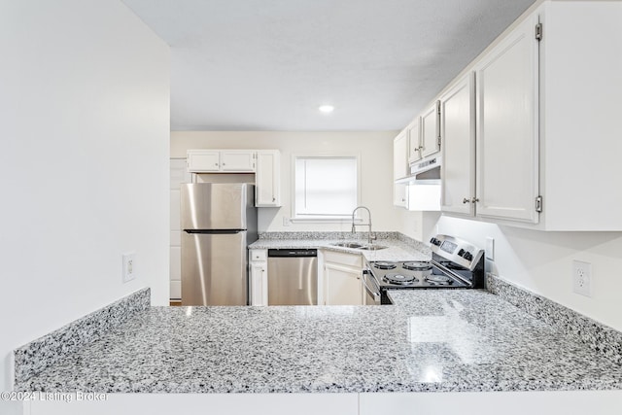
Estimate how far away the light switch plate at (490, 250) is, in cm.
189.4
